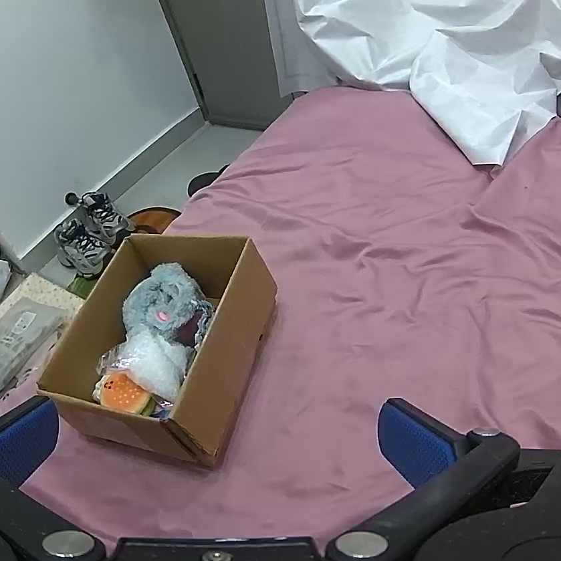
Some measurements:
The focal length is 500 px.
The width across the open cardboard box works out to 7 inches.
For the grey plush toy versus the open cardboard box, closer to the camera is the open cardboard box.
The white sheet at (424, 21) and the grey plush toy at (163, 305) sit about 27 inches from each other.
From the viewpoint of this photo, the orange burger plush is 17 inches away.
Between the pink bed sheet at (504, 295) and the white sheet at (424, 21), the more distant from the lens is the white sheet.
